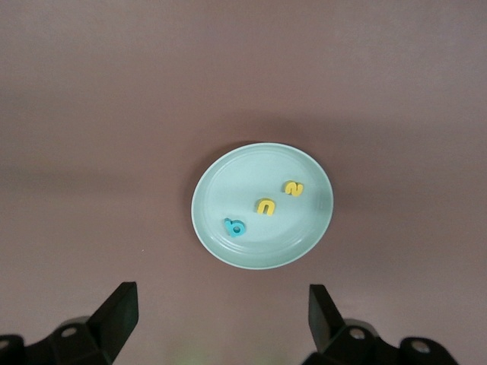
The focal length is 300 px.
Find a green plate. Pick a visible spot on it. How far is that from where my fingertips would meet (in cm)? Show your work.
Where the fingertips would meet: pixel (226, 290), depth ~ 16.4 cm
Green plate: pixel (247, 239), depth ~ 44.7 cm
Forward = object depth - fingertip depth = 44.7 - 16.4 = 28.3 cm
Right of the fingertips ~ 1.4 cm
Down from the fingertips ~ 2.4 cm
Distance = sqrt(forward**2 + right**2 + down**2) = sqrt(28.3**2 + 1.4**2 + 2.4**2) = 28.4 cm
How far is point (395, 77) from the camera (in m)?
0.375
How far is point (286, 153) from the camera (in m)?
0.394
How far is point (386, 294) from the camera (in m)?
0.515
